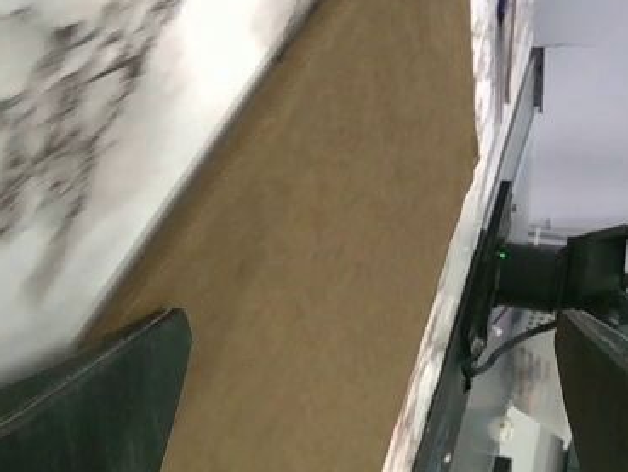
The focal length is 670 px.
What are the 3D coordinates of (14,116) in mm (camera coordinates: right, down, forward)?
(-47, -19, 112)

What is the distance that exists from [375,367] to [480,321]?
28.5 centimetres

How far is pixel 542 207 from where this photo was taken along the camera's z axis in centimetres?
95.7

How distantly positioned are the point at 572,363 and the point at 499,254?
491 millimetres

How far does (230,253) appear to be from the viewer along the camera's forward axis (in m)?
0.18

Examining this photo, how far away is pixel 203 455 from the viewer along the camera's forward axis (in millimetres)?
180

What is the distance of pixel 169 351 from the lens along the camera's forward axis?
14.3cm

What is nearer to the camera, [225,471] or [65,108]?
[65,108]

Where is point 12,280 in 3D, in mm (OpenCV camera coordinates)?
(-50, 7, 117)

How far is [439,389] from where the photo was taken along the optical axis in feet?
1.65

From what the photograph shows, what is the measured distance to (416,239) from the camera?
1.184 feet

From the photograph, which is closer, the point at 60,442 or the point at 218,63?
the point at 60,442

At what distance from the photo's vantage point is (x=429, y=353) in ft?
1.47

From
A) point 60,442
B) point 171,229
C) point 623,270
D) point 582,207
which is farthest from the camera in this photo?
point 582,207

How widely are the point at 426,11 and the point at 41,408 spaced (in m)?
0.27

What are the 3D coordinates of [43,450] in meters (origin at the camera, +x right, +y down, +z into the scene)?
(-0.037, 0.029, 0.095)

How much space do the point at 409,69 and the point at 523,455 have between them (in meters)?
0.92

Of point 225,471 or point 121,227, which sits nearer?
point 121,227

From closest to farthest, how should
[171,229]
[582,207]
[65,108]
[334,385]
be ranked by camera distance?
1. [65,108]
2. [171,229]
3. [334,385]
4. [582,207]

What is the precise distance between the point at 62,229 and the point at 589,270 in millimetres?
520

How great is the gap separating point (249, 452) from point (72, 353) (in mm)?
90

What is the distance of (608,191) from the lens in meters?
0.90

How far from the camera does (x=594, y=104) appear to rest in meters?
0.80
